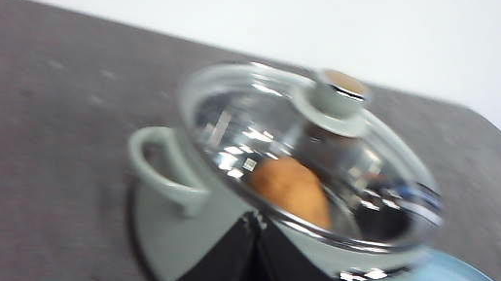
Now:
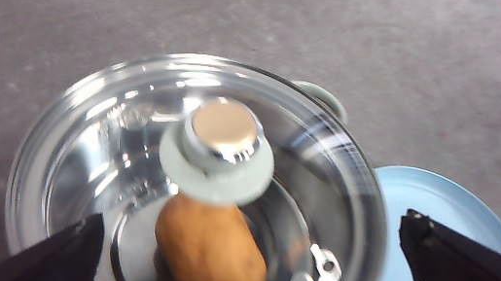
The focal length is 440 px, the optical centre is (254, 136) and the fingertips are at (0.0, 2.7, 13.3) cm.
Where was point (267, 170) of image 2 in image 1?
[361, 128]
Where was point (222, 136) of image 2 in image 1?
[341, 85]
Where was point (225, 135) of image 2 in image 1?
[344, 85]
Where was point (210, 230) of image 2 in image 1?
[297, 180]
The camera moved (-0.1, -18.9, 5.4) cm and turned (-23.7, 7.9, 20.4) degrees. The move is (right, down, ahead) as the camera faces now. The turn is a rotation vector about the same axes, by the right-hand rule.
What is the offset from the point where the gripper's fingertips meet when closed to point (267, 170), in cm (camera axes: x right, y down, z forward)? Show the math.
Match in image 1: (361, 128)
Lens distortion: small
With the camera's turn undone = (361, 128) rotated by (23.7, -7.9, -20.4) degrees = (263, -91)
Disparity in y = -91 − 170 = -261 px
Pixels from centre = -91 − 136 = -227 px
Depth = (focal length × move down − pixels from centre × move ahead) / disparity = (440 × (-18.9) − (-227) × 5.4) / (-261) = (-8316 − (-1225.8)) / (-261) = -7090.2 / (-261) = 27.2 cm
Right of the camera = (x − centre x) × depth / focal length = (267 − 254) × 27.2 / 440 = 0.8 cm
Down from the camera = (y − centre y) × depth / focal length = (170 − 136) × 27.2 / 440 = 2.1 cm
From the fingertips = (right, down, depth) − fingertips = (0.8, 2.1, 27.2) − (0.0, 2.7, 13.3) = (0.8, -0.6, 13.9) cm
If I closed now, would that point be between the fingertips? no
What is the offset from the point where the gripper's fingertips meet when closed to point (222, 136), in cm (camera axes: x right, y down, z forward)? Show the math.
Match in image 1: (341, 85)
Lens distortion: small
With the camera's turn undone = (341, 85) rotated by (23.7, -7.9, -20.4) degrees = (226, -137)
Disparity in y = -137 − 136 = -273 px
Pixels from centre = -137 − 136 = -273 px
Depth = (focal length × move down − pixels from centre × move ahead) / disparity = (440 × (-18.9) − (-273) × 5.4) / (-273) = (-8316 − (-1474.2)) / (-273) = -6841.8 / (-273) = 25.1 cm
Right of the camera = (x − centre x) × depth / focal length = (222 − 254) × 25.1 / 440 = -1.8 cm
Down from the camera = (y − centre y) × depth / focal length = (136 − 136) × 25.1 / 440 = 0.0 cm
From the fingertips = (right, down, depth) − fingertips = (-1.8, 0.0, 25.1) − (0.0, 2.7, 13.3) = (-1.8, -2.7, 11.8) cm
If I closed now, would that point be between the fingertips? no
